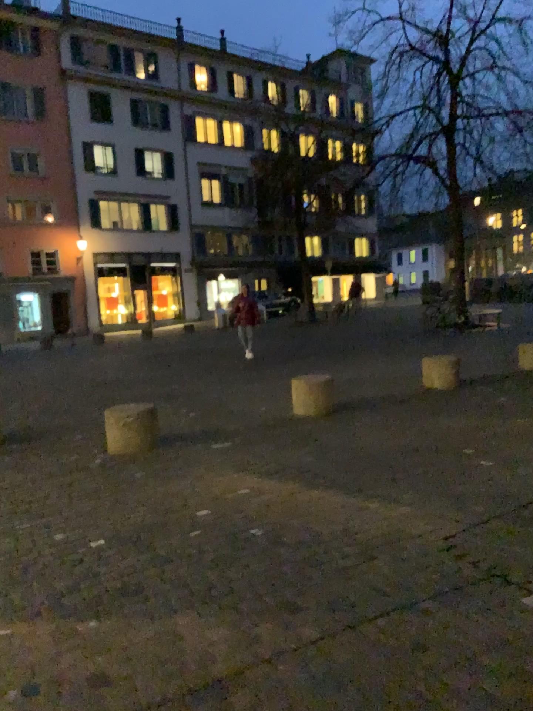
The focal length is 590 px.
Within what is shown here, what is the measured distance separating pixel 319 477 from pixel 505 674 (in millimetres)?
2456

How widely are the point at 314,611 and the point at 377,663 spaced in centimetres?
43

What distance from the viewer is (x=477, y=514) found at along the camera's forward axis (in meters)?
3.51

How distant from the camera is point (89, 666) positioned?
2.20 meters

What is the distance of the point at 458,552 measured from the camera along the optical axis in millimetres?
2998

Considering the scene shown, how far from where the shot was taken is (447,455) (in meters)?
4.78

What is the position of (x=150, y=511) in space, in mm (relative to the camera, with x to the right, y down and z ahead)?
(-749, 1060, 3834)

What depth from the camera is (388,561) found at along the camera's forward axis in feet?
9.64

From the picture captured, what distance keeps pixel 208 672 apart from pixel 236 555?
0.98 m

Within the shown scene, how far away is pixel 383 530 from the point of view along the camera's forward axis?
10.9ft

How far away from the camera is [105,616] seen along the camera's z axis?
101 inches

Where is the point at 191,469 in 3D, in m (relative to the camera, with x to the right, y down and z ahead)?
(-0.59, 0.98, 4.75)

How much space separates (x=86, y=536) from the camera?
3.49 m

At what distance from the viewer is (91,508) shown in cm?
399

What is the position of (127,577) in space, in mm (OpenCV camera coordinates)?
(-677, 1130, 2904)
